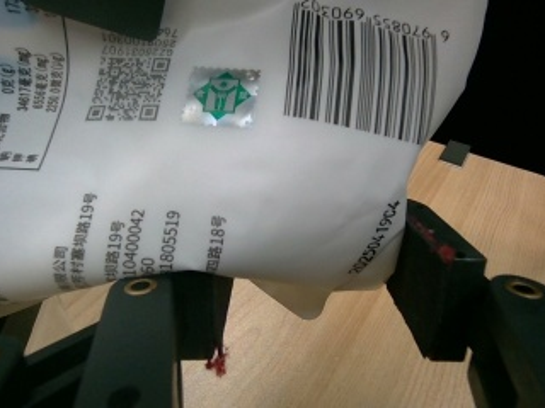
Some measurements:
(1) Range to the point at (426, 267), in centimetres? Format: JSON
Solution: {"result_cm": 6.9}
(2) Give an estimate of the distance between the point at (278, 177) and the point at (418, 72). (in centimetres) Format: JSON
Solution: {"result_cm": 3.2}
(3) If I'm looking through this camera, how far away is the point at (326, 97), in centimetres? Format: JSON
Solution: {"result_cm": 6.3}
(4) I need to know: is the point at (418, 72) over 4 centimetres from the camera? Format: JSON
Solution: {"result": true}
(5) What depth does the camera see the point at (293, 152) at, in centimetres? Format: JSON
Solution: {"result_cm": 6.1}
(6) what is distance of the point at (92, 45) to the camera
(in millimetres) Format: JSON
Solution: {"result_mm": 63}
